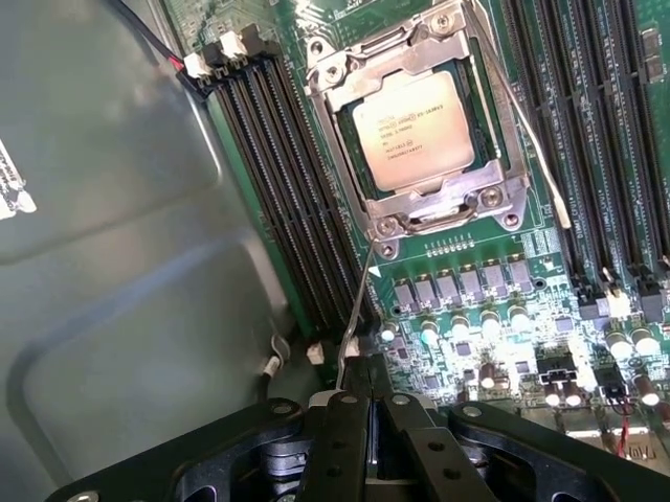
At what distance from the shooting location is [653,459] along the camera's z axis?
0.571 ft

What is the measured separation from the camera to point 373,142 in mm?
175

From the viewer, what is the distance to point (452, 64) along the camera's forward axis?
0.16 meters

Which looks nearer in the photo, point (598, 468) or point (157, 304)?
point (598, 468)

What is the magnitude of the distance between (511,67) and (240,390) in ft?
0.58

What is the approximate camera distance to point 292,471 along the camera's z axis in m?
0.10

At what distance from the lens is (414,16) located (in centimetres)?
15.7

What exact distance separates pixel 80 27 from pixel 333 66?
9.6 centimetres

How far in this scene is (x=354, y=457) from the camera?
81 millimetres

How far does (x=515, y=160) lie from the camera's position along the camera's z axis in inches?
6.54

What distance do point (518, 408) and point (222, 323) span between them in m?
0.15

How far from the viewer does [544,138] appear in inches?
6.24

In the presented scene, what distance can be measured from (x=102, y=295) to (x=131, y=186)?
4.4 centimetres

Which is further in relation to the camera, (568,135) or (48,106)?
(568,135)

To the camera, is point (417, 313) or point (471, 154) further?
point (417, 313)

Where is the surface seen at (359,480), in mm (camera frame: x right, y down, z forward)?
(5, 40, 73)

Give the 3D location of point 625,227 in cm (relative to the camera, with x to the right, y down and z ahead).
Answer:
(11.5, -1.1, 16.1)
